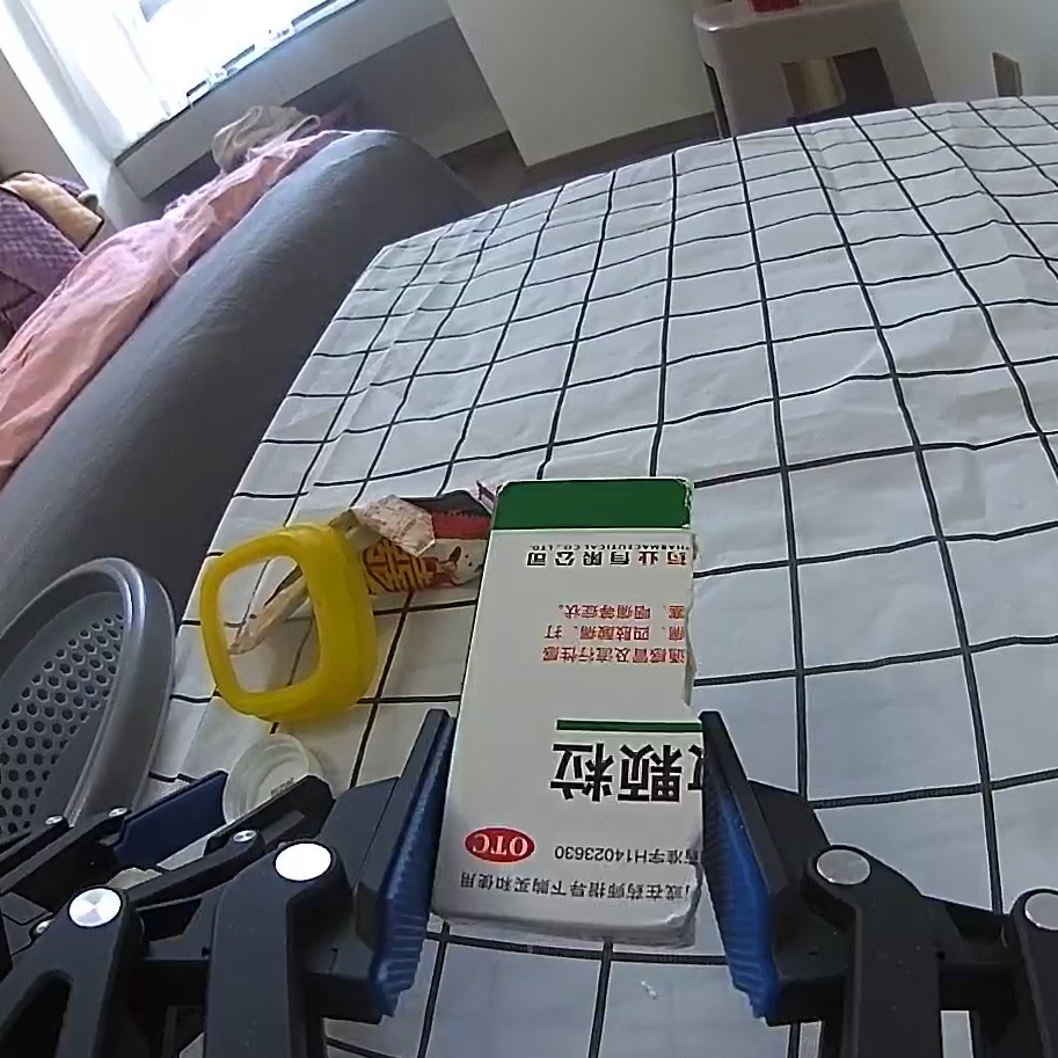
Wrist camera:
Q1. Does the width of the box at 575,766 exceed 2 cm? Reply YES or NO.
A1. YES

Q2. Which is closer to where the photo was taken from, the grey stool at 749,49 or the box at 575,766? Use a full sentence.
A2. Measured from the camera, the closer of the grey stool at 749,49 and the box at 575,766 is the box.

